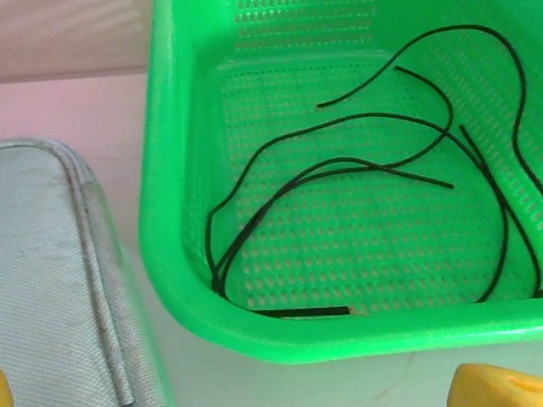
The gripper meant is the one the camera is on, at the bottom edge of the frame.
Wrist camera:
Prompt: Does the ray from the fingers go within 3.8 centimetres of the green perforated plastic basket @ (259, 39)?
A. Yes
B. No
Response: B.

Prompt: In the approach direction, what's the distance between the fingertips and the green perforated plastic basket @ (259, 39)?
A. 12 centimetres
B. 39 centimetres
C. 26 centimetres
D. 18 centimetres
Response: B.

